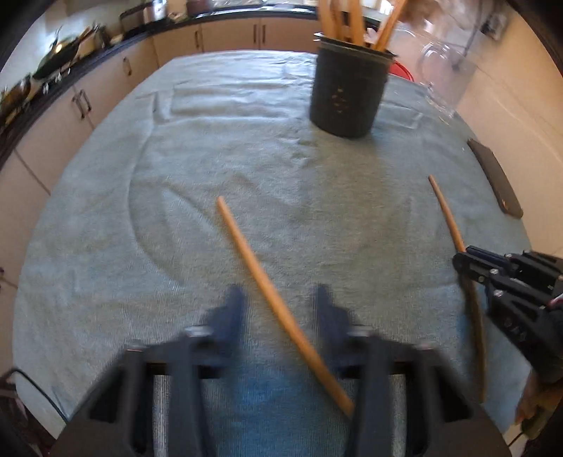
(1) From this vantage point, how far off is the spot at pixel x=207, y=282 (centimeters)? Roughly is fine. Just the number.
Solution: 13
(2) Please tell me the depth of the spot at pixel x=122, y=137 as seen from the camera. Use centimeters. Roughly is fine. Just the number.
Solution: 19
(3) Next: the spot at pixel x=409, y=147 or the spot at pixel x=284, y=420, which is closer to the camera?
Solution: spot at pixel x=284, y=420
